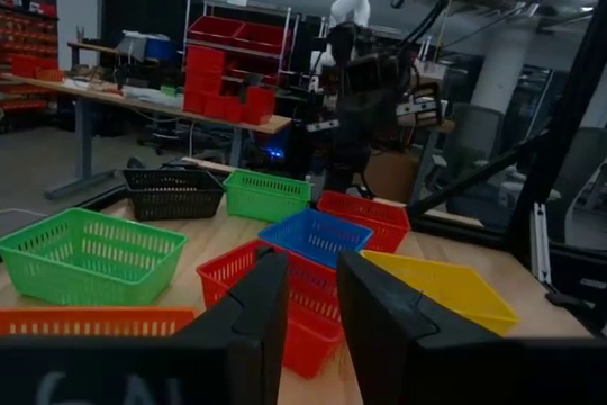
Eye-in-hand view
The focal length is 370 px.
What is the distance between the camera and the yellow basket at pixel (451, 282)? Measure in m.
0.476 m
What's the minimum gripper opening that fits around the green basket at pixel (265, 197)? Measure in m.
0.145 m
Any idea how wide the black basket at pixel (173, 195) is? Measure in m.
0.153 m
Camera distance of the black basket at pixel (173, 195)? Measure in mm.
596 mm
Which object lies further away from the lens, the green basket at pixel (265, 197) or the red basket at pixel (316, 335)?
the green basket
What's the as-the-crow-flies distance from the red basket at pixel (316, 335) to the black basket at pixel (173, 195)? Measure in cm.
37.6 cm
